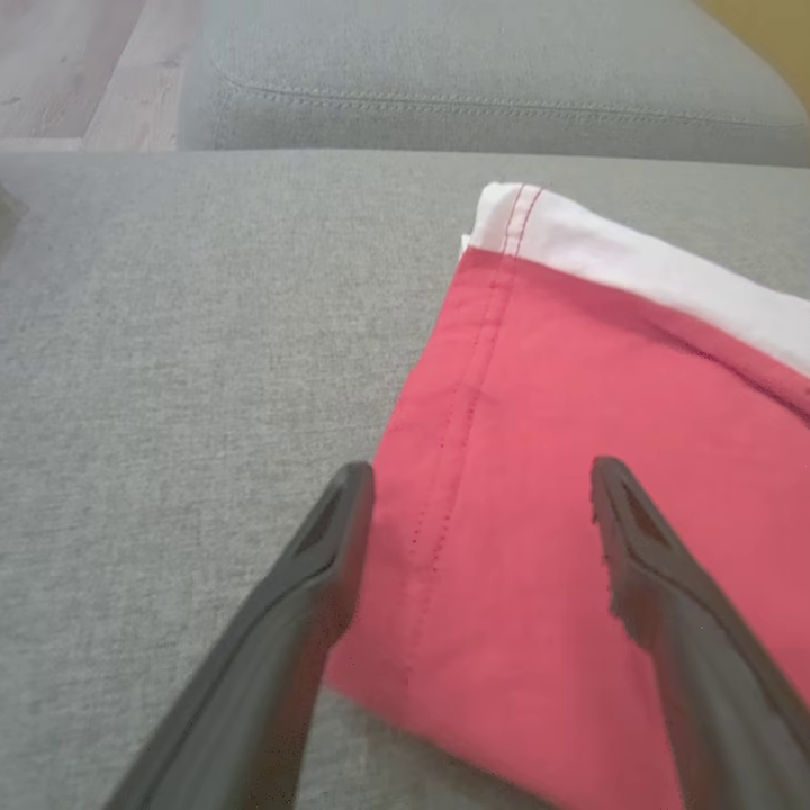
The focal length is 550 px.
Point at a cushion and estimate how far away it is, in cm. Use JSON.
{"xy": [557, 77], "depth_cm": 41.8}
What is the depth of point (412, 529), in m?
0.12
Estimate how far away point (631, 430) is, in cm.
14.5
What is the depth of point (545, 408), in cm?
14.7
